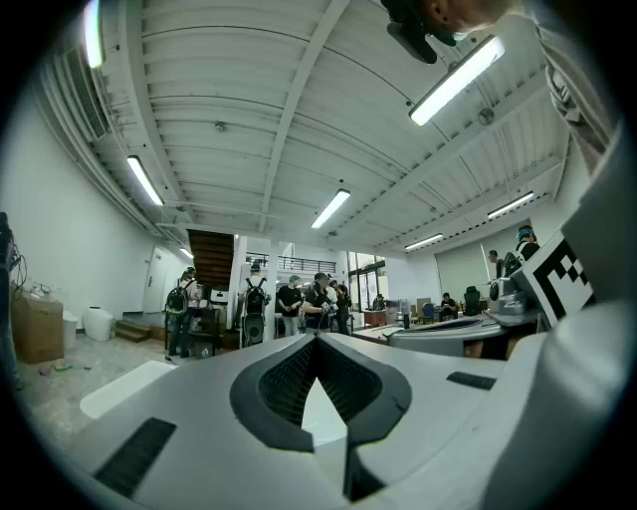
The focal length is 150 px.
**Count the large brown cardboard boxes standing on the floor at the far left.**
There is one large brown cardboard box on the floor at the far left.

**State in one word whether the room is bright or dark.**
Bright

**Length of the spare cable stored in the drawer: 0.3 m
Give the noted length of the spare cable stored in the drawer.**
The spare cable is noted as 0.3 m long.

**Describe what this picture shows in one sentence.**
A fisheye view past a pale gripper with black ridged jaws shows a bright workshop with a white beamed ceiling, where several people are standing or sitting in the background.

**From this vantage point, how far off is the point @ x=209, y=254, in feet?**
12.6

